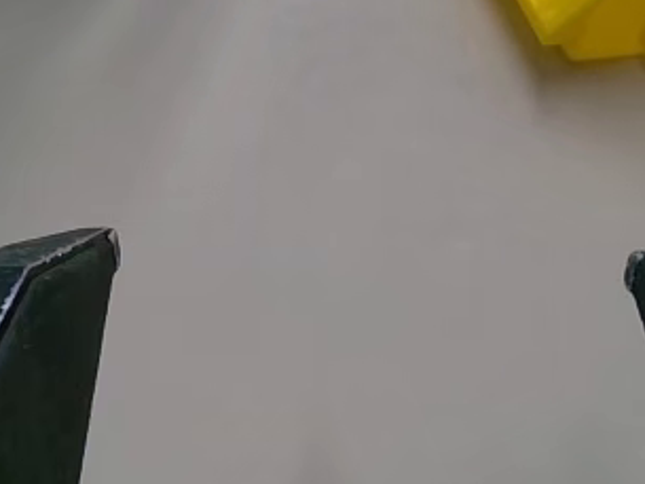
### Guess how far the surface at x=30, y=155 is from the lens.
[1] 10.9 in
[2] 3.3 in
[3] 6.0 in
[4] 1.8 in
[1] 10.9 in

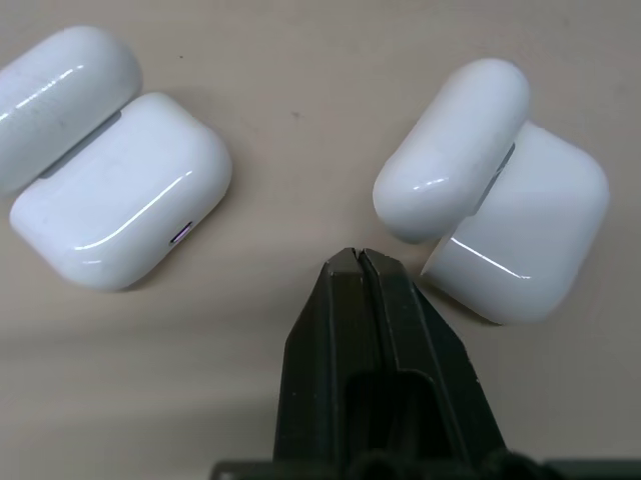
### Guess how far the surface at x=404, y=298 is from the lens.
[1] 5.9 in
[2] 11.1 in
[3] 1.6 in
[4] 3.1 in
[4] 3.1 in

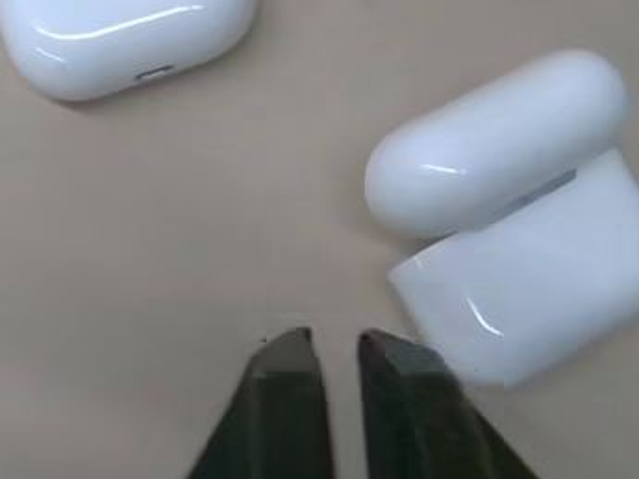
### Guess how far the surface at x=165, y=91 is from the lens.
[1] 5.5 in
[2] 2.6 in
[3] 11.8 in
[1] 5.5 in

